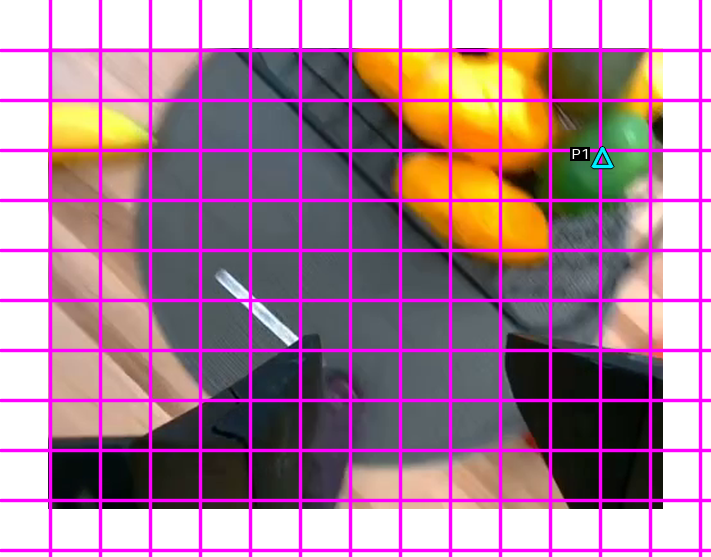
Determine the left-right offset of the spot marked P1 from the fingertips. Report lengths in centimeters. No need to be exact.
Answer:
Right: 12 cm.
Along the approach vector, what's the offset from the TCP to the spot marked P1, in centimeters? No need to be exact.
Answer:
15 cm.
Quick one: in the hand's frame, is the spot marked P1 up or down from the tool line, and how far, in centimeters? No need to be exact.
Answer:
Up: 4 cm.
